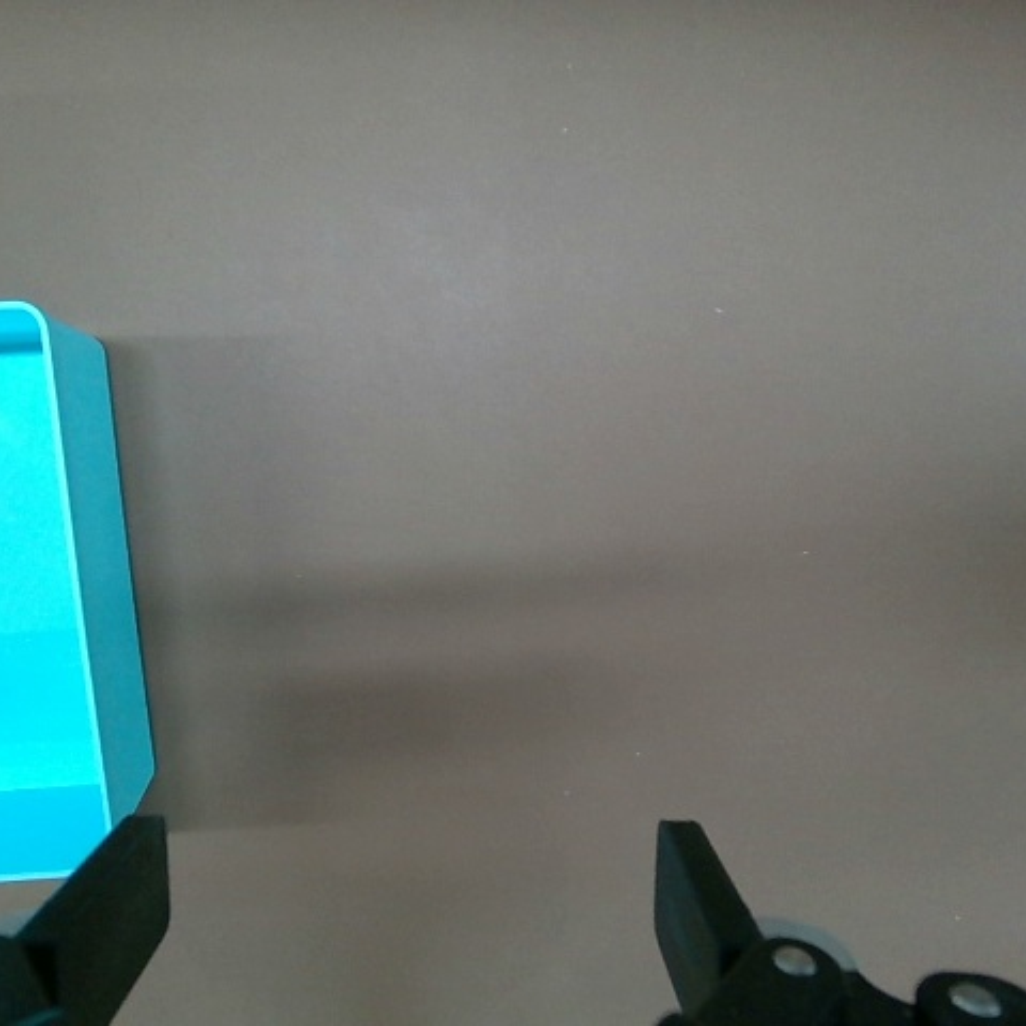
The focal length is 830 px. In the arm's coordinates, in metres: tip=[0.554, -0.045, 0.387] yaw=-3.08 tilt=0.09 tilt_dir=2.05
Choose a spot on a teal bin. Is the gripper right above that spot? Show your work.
Teal bin: at (99, 578)
Where the gripper would land: (432, 521)
Error right in the image ≈ -0.190 m
Error up in the image ≈ -0.017 m
Image right, in the arm's axes = (cos(yaw), sin(yaw)) = (cos(-3.08), sin(-3.08)) = (-0.998, -0.062)
Image up, in the arm's axes = (-sin(yaw), cos(yaw)) = (0.062, -0.998)
Move = error right · image right + error up · image up = -0.190 · (-0.998, -0.062) + (-0.017) · (0.062, -0.998) = (0.189, 0.029) m
Goal = tip + move = (0.554, -0.045) + (0.189, 0.029) = (0.743, -0.016) m
Distance to move = √(0.189² + 0.029²) = 0.191 m
Lined up (within 0.02 m)? 0.191 ≥ 0.02, so no
